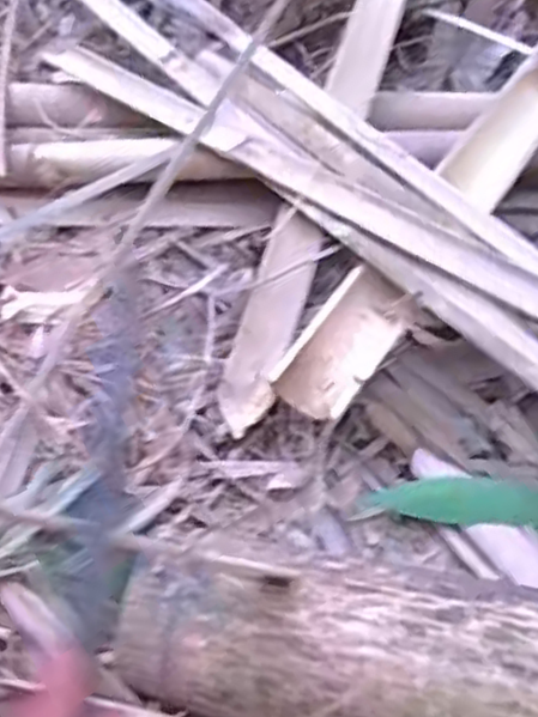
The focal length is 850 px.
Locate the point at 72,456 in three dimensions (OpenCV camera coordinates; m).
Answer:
(-0.157, 0.078, 0.678)

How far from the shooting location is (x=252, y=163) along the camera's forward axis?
2.508 ft

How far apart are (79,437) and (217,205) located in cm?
28.5

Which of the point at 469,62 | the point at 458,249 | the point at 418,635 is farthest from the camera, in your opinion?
the point at 469,62

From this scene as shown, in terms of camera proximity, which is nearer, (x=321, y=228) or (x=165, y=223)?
(x=321, y=228)

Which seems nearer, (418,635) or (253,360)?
(418,635)

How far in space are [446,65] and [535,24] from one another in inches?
4.05

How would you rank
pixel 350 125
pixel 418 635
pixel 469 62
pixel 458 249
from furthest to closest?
1. pixel 469 62
2. pixel 350 125
3. pixel 458 249
4. pixel 418 635

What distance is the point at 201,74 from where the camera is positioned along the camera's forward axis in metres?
0.87

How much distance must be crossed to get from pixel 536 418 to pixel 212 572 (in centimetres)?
37.0

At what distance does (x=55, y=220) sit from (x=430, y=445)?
40.6cm

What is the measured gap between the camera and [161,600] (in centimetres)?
54.1

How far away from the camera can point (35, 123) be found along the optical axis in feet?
2.84

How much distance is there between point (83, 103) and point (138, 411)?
36.0cm

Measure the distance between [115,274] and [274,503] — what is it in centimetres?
26.8

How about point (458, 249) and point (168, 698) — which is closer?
point (168, 698)

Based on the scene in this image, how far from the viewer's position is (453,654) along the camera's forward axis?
52.0 centimetres

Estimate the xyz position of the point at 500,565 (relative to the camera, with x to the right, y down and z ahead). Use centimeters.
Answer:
(17.5, 15.6, 65.2)

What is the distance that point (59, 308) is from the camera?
0.74m

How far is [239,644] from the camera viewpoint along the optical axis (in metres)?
0.53

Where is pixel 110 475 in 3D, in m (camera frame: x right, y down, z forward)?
(-0.126, 0.093, 0.678)

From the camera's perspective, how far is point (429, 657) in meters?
0.52

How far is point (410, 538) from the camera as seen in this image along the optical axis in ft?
2.28
